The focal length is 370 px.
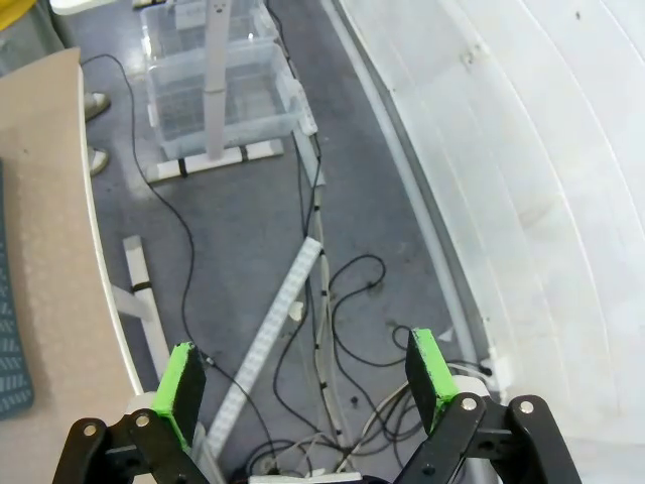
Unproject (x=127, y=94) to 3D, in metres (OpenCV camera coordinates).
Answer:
(-0.788, -0.640, 1.243)

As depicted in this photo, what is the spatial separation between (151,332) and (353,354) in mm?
670

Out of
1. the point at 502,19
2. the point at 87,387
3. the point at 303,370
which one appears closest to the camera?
the point at 87,387

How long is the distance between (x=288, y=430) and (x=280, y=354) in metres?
0.257

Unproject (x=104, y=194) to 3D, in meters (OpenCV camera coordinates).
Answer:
(-0.781, -0.210, 1.144)

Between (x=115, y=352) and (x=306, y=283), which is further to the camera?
(x=306, y=283)

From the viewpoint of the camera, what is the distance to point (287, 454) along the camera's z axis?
1.085 meters

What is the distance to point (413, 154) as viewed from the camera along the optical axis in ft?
4.621

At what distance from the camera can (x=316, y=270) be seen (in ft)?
4.118

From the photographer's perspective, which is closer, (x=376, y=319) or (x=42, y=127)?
(x=42, y=127)

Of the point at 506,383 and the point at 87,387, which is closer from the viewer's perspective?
the point at 87,387

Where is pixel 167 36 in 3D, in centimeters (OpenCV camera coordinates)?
(-65.9, -92.0, 127.8)

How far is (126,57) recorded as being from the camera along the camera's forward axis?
1.277 meters

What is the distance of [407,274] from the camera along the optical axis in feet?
4.377

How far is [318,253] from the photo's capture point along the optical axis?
1258mm

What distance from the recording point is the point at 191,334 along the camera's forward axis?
111.5 centimetres

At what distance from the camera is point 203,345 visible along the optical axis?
1115 millimetres

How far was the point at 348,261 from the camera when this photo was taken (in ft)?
4.240

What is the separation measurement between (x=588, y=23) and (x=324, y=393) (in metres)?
1.321

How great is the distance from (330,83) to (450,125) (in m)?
0.583

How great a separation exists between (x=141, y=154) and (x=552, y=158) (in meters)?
1.338

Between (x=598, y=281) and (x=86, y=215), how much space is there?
1.063 m

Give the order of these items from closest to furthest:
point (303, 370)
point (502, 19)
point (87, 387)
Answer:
point (87, 387), point (502, 19), point (303, 370)
